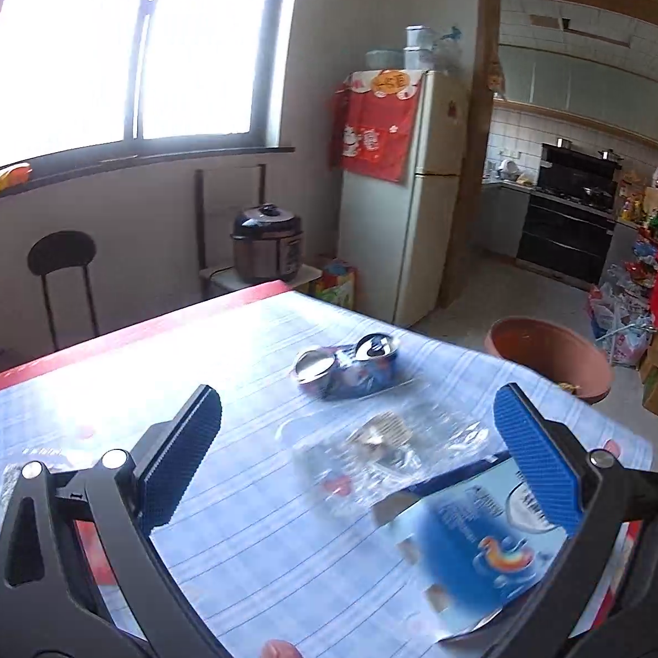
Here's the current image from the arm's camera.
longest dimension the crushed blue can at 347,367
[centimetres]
11.6
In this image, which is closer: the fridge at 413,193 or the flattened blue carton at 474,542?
flattened blue carton
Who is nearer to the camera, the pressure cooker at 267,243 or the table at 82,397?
table
